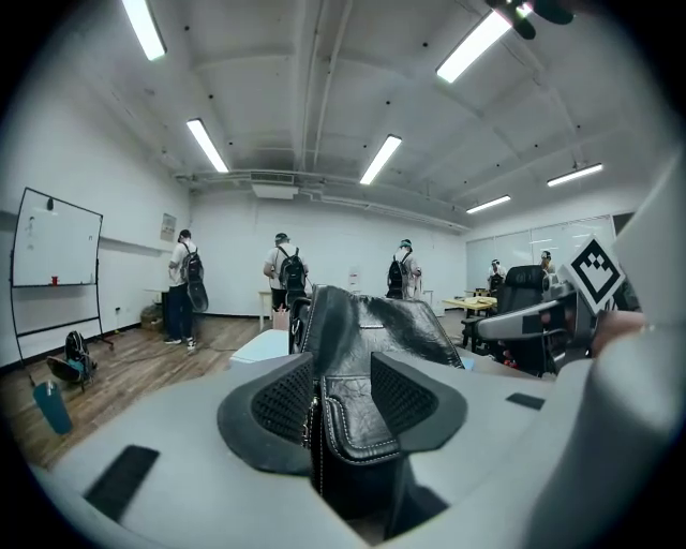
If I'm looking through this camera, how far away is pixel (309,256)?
approximately 3.91 m
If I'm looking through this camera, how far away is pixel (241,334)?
approximately 2.50 m
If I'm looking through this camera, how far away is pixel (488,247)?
approximately 4.19 m
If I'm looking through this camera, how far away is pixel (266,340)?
approximately 0.51 m
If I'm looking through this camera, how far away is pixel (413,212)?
approximately 3.93 m
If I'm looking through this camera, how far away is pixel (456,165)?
approximately 3.07 m
